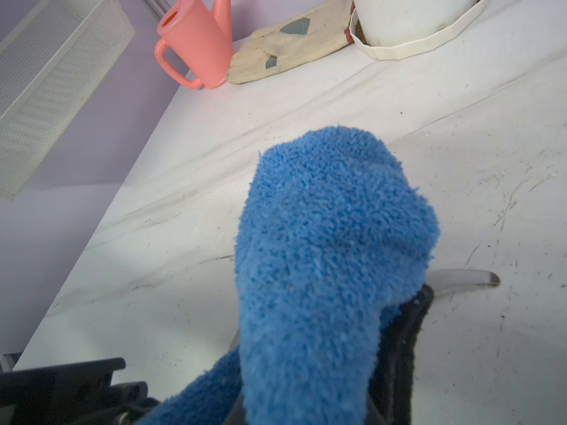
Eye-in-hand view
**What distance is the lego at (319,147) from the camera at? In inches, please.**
Not in frame

**Which one's further back, point (67,176) or point (208,397)?**
point (67,176)

**Compute the norm of the vector from point (270,230) to point (129,225). In inches, please.**
18.2

**Measure the straight-line distance from the rag at (332,239) to point (559,131). In inches, please.**
9.6

